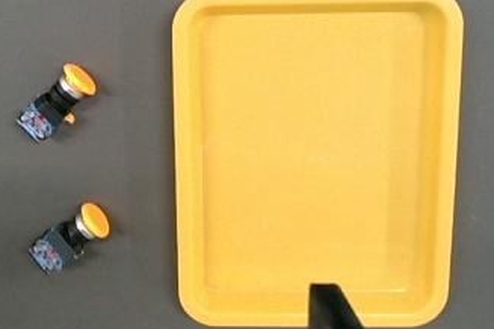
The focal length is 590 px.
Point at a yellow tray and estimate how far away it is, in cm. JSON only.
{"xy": [321, 159], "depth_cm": 57.8}
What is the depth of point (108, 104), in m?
0.59
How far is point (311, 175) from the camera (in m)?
0.58
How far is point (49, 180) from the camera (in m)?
0.60
